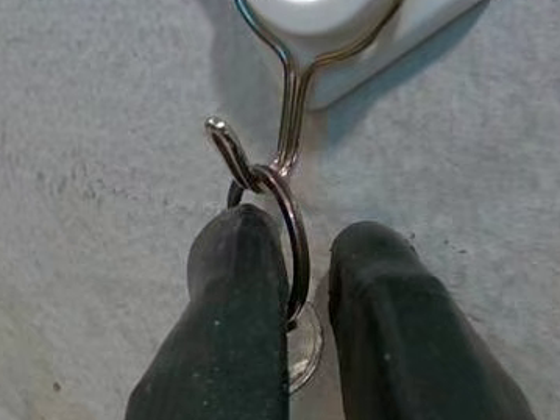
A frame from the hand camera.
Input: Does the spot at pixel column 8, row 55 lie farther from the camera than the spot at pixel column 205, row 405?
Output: Yes.
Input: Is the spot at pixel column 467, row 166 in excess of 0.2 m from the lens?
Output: No.
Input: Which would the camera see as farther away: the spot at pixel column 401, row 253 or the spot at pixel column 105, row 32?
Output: The spot at pixel column 105, row 32.
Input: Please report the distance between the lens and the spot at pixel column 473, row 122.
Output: Approximately 0.091 m.
